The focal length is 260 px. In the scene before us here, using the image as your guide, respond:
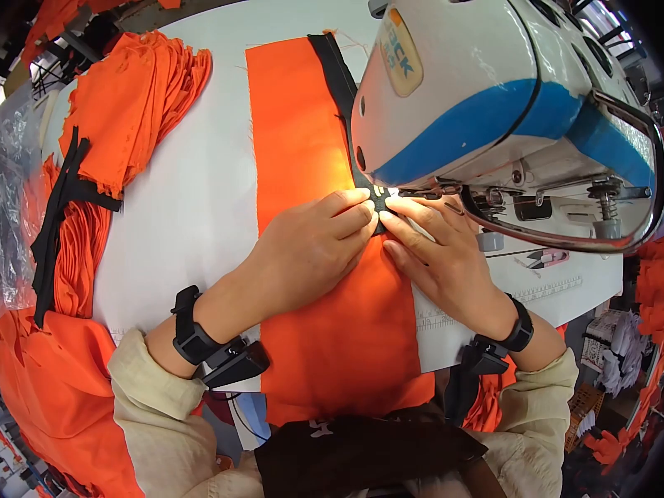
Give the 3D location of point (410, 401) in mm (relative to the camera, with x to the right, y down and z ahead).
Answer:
(130, 242, 342)

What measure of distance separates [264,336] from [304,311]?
0.163 ft

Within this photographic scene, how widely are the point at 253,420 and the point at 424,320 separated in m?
0.469

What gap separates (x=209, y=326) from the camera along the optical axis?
0.183 metres

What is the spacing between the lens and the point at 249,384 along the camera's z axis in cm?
24.2

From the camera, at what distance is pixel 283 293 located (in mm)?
185

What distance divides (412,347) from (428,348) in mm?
25

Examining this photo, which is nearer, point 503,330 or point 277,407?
point 503,330

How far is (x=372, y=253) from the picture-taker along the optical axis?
0.246m

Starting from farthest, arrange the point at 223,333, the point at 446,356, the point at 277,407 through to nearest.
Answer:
1. the point at 277,407
2. the point at 446,356
3. the point at 223,333

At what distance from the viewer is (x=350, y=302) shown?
24.1cm

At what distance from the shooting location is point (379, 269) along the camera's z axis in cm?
24.5

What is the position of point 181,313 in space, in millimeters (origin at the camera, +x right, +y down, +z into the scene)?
(-129, 54, 187)

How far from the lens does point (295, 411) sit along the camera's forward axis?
328mm

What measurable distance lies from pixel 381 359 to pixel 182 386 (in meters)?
0.200

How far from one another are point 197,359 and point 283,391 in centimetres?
10.3

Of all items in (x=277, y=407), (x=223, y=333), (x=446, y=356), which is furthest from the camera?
(x=277, y=407)

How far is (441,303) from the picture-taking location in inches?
8.53

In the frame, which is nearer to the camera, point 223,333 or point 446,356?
point 223,333

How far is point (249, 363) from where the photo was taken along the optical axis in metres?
0.204

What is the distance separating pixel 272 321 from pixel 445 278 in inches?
6.69

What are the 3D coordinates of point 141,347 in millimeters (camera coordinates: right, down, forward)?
(-173, 89, 172)

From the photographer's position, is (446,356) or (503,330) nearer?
(503,330)
